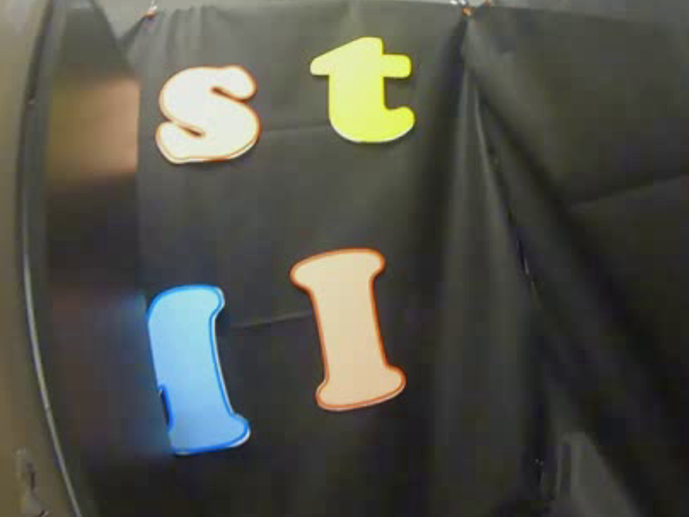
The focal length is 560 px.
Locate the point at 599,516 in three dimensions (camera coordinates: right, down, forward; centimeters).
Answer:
(41.4, 47.2, 72.2)

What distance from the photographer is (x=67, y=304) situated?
0.38 meters

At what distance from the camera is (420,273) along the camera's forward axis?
979 mm

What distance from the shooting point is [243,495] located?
0.81m

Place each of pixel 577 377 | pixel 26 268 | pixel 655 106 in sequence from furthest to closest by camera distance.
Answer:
pixel 577 377 → pixel 655 106 → pixel 26 268

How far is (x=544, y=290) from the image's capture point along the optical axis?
85.5 cm

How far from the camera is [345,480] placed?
871 millimetres

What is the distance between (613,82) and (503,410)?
64.5 centimetres

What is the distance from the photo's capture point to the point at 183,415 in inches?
30.97

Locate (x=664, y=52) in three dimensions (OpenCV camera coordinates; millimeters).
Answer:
(344, -293, 509)

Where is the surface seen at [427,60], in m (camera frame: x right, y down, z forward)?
(0.152, -0.477, 1.064)

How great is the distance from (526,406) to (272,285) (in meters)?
0.51

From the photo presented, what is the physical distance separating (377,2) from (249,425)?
0.99 metres

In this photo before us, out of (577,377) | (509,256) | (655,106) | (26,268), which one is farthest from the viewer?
(509,256)

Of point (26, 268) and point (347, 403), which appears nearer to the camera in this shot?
point (26, 268)

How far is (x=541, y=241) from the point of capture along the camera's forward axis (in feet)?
2.77

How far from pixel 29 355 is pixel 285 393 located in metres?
0.58

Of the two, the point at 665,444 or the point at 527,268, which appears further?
the point at 527,268

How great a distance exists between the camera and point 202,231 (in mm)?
872

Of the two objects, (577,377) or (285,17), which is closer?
(577,377)

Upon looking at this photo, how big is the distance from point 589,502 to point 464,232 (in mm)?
592

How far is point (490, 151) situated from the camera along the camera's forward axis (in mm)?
997

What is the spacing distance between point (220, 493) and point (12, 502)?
24.06 inches
